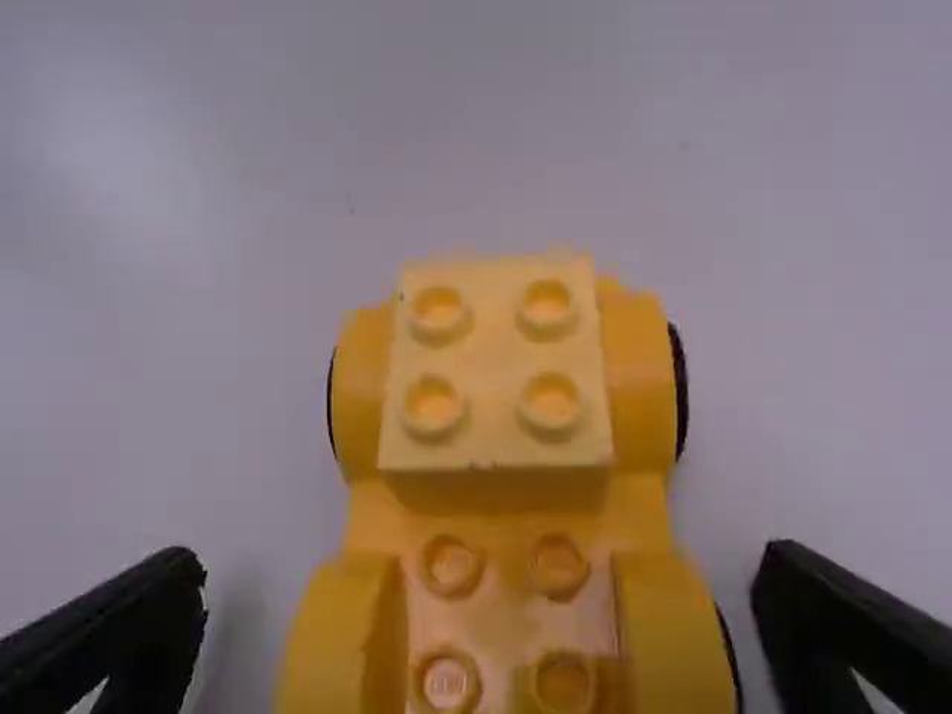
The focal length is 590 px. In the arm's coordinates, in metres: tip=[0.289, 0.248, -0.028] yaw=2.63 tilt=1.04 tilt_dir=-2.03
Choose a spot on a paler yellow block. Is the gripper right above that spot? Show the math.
Paler yellow block: at (490, 365)
Spot straight below the gripper: (482, 577)
Offset right in the image ≈ 0.005 m
Offset up in the image ≈ 0.024 m
Image right, in the arm's axes = (cos(yaw), sin(yaw)) = (cos(2.63), sin(2.63)) = (-0.872, 0.490)
Image up, in the arm's axes = (-sin(yaw), cos(yaw)) = (-0.490, -0.872)
Move = offset right * image right + offset up * image up = 0.005 * (-0.872, 0.490) + 0.024 * (-0.490, -0.872) = (-0.016, -0.018) m
New position = tip + move = (0.289, 0.248) + (-0.016, -0.018) = (0.273, 0.230) m
Length of the move = sqrt((-0.016)^2 + (-0.018)^2) = 0.024 m
Lined up (within 0.02 m)? 0.024 >= 0.02, so no
